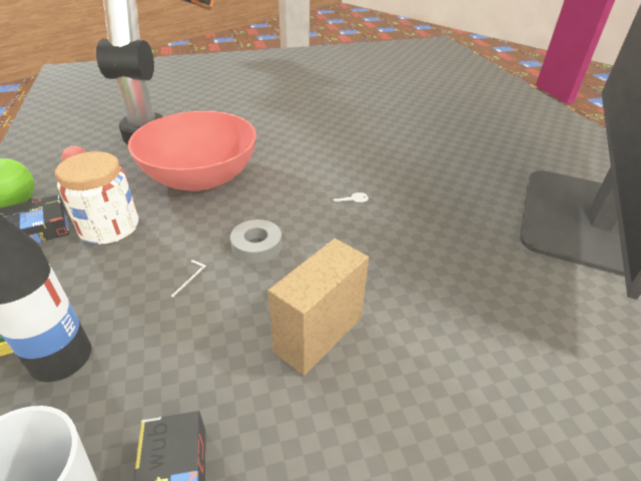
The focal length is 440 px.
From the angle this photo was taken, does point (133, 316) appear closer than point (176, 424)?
No

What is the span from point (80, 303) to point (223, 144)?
365mm

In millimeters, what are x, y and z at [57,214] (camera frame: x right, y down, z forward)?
(-357, -35, 597)

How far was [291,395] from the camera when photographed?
16.95 inches

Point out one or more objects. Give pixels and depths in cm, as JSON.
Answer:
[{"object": "box", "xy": [317, 305], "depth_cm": 39.9}, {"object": "jar", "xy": [97, 197], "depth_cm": 54.5}, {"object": "bowl", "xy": [193, 148], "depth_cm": 76.8}]

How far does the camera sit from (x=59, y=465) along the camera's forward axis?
340 mm

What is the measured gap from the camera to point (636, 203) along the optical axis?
450mm

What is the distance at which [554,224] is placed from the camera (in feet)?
2.068

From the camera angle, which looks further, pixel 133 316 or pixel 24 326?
pixel 133 316

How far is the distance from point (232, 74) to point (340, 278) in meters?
0.838

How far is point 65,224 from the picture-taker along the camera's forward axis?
1.970 feet

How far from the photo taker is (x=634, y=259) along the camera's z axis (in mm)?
413

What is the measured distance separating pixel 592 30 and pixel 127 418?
278.2 cm

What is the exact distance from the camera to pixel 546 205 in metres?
0.666

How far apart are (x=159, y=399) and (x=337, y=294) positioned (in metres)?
0.199

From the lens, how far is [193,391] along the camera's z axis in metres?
0.432

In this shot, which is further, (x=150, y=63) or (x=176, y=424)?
(x=150, y=63)

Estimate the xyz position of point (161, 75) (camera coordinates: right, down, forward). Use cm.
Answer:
(-38.8, -40.2, 107.3)
